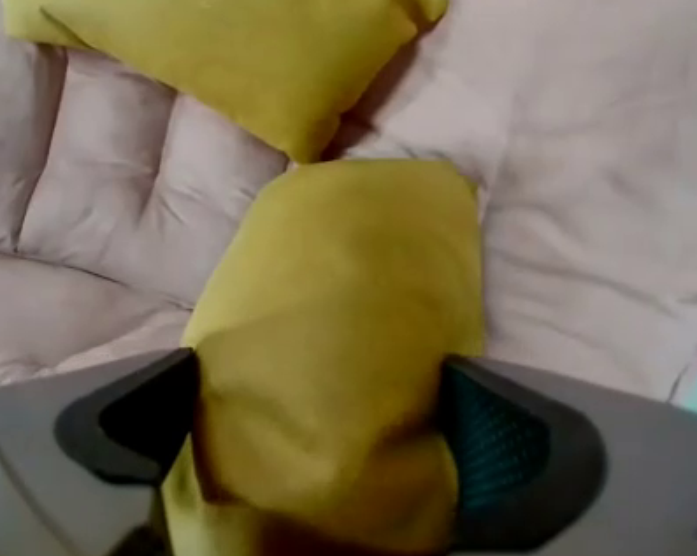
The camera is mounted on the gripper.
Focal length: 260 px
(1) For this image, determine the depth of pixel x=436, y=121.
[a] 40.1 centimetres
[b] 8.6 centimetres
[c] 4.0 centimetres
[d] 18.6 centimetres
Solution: d
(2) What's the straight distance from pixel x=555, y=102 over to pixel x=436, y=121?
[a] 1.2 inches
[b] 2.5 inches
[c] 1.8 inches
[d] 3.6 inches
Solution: d
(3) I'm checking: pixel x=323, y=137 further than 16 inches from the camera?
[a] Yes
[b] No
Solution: b
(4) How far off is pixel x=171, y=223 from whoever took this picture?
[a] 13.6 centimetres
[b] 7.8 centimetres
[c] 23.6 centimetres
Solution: c
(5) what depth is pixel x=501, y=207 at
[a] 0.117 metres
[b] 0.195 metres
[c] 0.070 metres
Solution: b
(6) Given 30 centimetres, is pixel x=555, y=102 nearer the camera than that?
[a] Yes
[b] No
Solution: a
